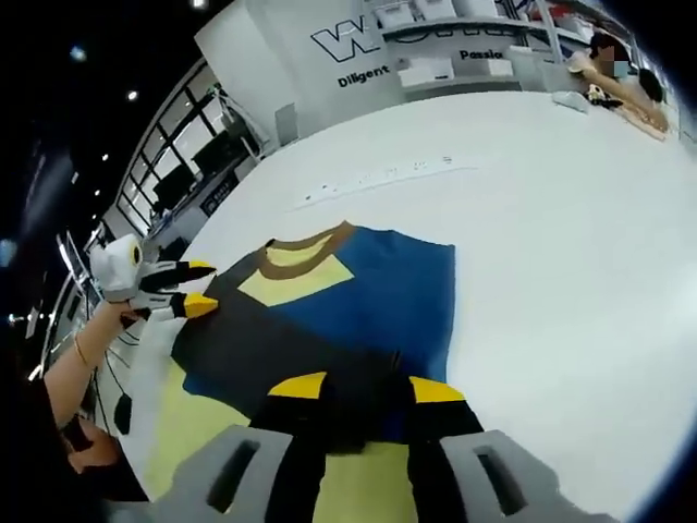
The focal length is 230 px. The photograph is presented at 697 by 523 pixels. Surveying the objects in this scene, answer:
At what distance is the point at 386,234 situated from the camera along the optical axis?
22.1cm

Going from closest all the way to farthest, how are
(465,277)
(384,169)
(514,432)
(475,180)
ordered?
1. (514,432)
2. (465,277)
3. (475,180)
4. (384,169)

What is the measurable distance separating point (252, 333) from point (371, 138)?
45.8 centimetres

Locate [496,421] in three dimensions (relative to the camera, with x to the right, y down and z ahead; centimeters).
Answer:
(8.0, 8.8, 9.4)

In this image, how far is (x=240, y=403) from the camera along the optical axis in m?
0.155

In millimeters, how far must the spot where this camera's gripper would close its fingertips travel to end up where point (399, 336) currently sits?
28

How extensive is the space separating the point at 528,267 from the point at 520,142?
26.7cm

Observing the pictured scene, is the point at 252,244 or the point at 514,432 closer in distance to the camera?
the point at 514,432

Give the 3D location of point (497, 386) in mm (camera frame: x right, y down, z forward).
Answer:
(84, 71, 108)

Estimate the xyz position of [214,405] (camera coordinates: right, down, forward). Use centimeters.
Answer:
(-14.3, 13.5, 16.5)

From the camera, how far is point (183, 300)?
0.225m

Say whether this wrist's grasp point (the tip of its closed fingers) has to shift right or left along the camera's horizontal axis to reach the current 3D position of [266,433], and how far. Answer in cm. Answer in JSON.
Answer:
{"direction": "left", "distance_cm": 4.1}

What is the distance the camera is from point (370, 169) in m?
0.344

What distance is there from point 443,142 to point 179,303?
464 millimetres

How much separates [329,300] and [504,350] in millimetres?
143

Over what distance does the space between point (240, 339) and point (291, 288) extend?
0.247 ft

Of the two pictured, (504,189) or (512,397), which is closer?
(512,397)

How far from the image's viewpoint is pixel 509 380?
4.17 inches

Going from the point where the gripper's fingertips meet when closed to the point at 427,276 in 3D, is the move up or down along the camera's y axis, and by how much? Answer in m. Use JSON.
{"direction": "up", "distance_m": 0.050}

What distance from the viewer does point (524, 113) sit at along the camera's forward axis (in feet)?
1.094

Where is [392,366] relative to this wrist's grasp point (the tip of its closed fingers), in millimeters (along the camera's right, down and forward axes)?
(10, 5, 6)

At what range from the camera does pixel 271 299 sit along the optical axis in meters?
0.225

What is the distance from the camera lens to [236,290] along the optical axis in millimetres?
260

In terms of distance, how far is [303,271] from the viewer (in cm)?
23.3

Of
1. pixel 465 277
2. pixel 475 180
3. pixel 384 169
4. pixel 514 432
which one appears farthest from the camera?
pixel 384 169

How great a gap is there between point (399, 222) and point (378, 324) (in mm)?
118
